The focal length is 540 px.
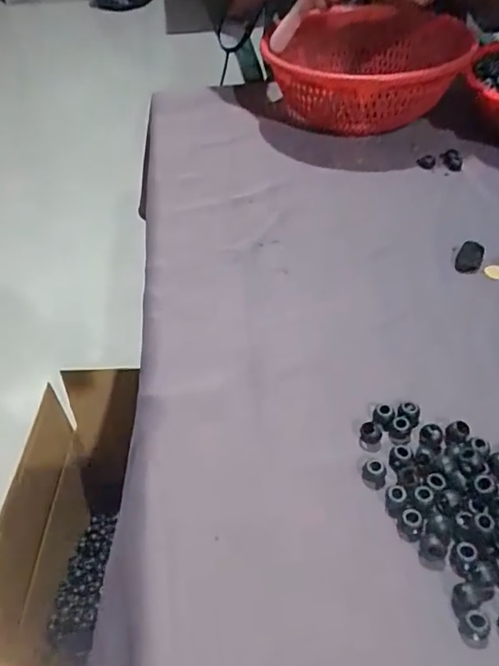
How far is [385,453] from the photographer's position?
38.2 centimetres

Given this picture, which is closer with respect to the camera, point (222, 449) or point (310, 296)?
point (222, 449)

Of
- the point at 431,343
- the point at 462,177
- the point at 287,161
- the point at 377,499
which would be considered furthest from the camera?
the point at 287,161

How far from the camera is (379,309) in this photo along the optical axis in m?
0.485

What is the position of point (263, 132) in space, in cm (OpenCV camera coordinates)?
(1.9, -26.7, 73.4)

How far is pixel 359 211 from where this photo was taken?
0.576 meters

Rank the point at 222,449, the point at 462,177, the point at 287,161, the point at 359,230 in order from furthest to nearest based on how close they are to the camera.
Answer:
the point at 287,161 > the point at 462,177 > the point at 359,230 > the point at 222,449

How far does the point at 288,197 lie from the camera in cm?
62.6

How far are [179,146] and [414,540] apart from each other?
56.0 centimetres

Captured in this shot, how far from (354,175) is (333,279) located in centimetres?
18.9

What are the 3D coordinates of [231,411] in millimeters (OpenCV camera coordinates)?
(-14, 62, 427)

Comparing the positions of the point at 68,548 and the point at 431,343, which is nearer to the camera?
the point at 431,343

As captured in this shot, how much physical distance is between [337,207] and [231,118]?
25.9 centimetres

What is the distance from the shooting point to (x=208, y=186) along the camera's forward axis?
0.650 metres

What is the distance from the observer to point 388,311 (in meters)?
0.485

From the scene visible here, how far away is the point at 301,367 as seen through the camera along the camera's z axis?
0.450 m

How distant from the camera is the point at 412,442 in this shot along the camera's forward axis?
385mm

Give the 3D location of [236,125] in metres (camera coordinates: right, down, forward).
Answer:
(-0.017, -0.280, 0.742)

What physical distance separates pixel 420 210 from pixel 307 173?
6.02 inches

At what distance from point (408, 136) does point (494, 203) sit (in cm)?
19.0

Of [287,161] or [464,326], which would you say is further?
[287,161]

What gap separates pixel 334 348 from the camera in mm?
460

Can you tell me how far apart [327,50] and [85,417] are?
0.624m
